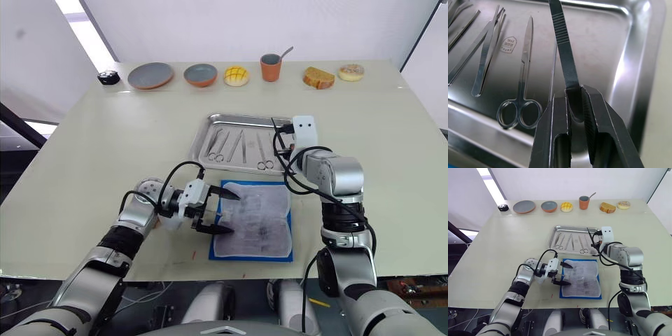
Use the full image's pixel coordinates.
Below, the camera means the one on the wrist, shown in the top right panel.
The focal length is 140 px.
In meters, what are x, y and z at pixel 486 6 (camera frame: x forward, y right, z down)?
(0.218, -0.117, -0.124)

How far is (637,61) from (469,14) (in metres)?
0.250

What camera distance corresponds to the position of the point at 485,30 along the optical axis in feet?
0.648

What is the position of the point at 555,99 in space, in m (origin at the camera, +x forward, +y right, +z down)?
(0.080, -0.003, 0.009)

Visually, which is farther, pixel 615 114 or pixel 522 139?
pixel 522 139

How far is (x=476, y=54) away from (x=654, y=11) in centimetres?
21.8

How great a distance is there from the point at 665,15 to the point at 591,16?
0.077 meters

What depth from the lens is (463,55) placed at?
18.4 cm

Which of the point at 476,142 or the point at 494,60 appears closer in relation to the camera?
the point at 476,142

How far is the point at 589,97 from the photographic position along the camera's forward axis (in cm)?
7.5

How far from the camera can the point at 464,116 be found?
0.481 feet

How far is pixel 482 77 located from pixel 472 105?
0.115 feet

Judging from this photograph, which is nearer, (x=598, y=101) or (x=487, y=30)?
(x=598, y=101)

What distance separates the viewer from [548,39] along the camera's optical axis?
0.560 feet

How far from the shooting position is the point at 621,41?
15.3 cm

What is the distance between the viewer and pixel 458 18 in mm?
216

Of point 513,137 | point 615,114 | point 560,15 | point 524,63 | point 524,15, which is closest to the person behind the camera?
point 615,114

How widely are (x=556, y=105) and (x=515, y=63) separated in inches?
4.32

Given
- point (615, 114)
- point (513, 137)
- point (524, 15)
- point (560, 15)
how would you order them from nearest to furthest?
point (615, 114)
point (560, 15)
point (513, 137)
point (524, 15)

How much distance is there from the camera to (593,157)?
0.065 meters

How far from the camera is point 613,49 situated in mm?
151

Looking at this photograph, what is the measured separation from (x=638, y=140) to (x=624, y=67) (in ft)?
0.225

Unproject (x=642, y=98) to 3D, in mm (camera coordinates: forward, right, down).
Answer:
(117, 70, 12)
